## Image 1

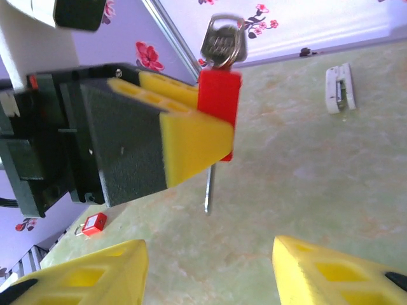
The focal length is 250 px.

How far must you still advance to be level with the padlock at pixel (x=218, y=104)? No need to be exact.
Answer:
approximately 2 in
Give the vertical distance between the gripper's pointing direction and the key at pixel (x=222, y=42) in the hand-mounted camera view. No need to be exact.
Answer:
up: 3 in
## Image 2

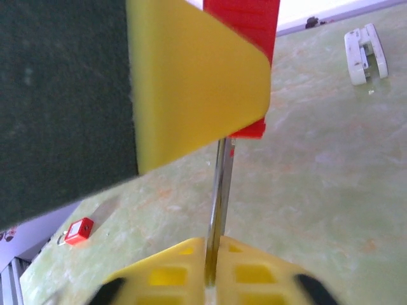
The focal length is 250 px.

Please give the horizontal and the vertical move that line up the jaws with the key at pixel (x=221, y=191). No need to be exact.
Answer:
right: 0 in / up: 1 in
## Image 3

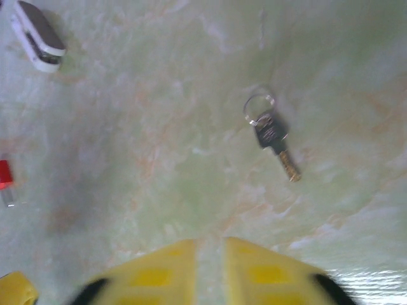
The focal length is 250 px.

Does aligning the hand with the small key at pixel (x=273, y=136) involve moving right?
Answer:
yes
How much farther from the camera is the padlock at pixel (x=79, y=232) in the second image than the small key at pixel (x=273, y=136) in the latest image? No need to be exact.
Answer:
10 in
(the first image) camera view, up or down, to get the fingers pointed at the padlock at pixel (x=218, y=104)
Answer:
up
